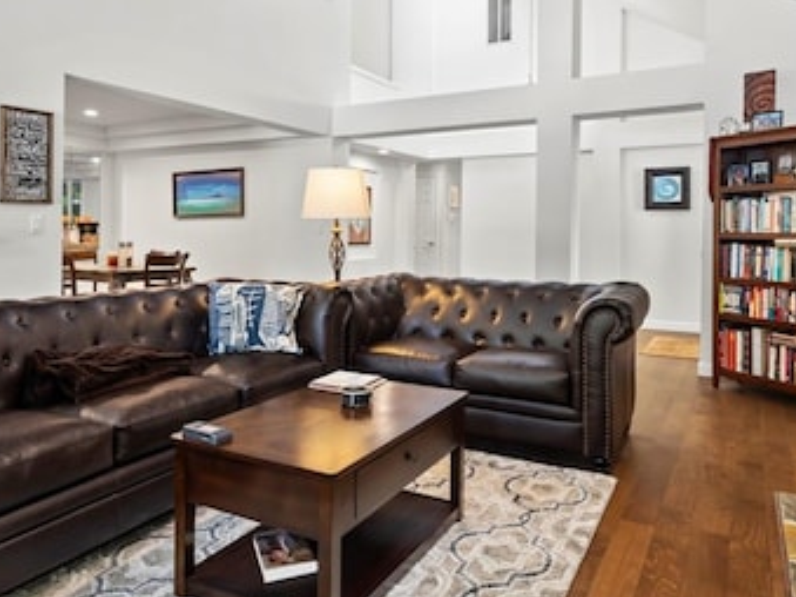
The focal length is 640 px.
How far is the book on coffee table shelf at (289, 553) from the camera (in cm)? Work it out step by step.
Edges: (255, 556), (317, 557)
True span ≈ 18.3 cm
Span in the image = √((317 - 255)² + (557 - 556)²) = 62 px
Distance = focal length · true span / span in the image = 640 · 18.3 / 62 = 188.9 cm
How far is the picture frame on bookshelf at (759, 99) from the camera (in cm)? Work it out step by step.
Edges: (750, 71), (750, 122)
True span ≈ 36.3 cm
Span in the image = 122 - 71 = 51 px
Distance = focal length · true span / span in the image = 640 · 36.3 / 51 = 455.5 cm
